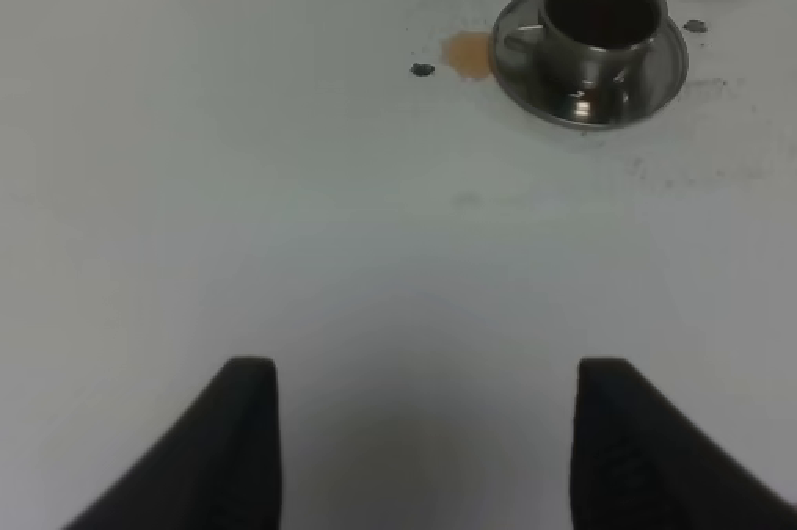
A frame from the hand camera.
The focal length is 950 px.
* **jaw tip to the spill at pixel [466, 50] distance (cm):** 35.0
